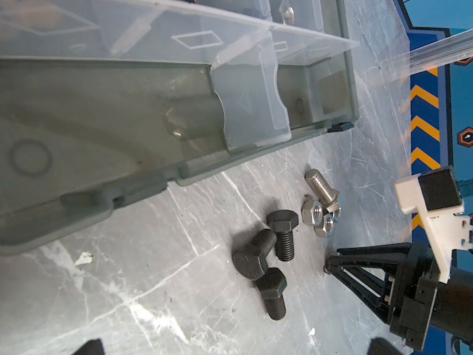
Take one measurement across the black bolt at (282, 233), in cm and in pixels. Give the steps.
Actual size ≈ 4.3 cm
Edges: (282, 210), (282, 261)
Size in pixels = 261 - 210 = 51 px
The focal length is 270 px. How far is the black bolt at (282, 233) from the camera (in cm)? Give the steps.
Distance = focal length × actual size / size in pixels = 270 × 4.3 / 51 = 22.8 cm
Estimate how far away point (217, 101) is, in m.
0.199
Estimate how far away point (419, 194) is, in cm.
24.8
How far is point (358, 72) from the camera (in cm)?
42.3
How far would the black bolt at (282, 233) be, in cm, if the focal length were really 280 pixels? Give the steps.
Distance = focal length × actual size / size in pixels = 280 × 4.3 / 51 = 23.6 cm
